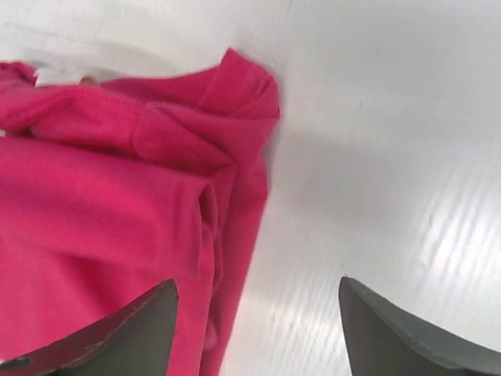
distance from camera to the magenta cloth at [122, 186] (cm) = 19
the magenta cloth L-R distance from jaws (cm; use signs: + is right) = -7
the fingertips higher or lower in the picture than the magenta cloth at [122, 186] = lower
